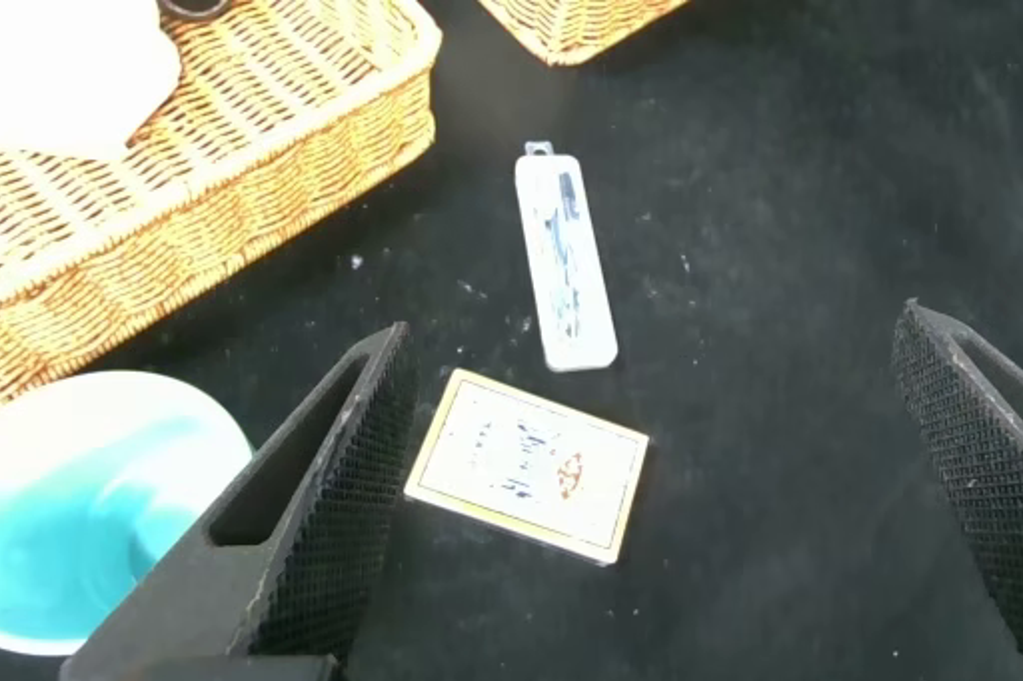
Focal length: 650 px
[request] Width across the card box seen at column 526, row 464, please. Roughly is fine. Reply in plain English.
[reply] The span of the card box seen at column 526, row 464 from edge to edge is 6 centimetres.
